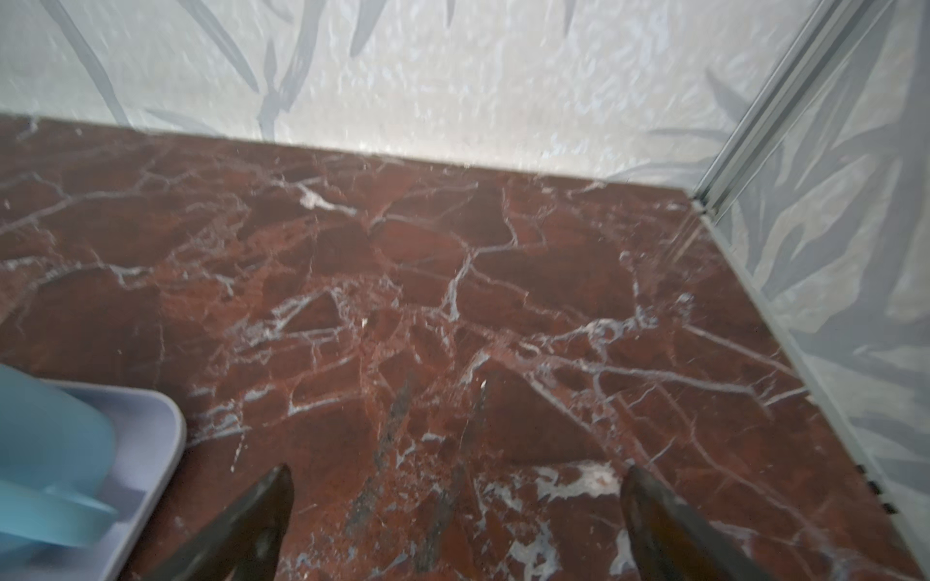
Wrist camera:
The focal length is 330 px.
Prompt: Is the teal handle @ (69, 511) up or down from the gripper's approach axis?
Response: down

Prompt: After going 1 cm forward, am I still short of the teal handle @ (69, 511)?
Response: yes

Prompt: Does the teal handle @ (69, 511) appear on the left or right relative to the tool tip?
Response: left

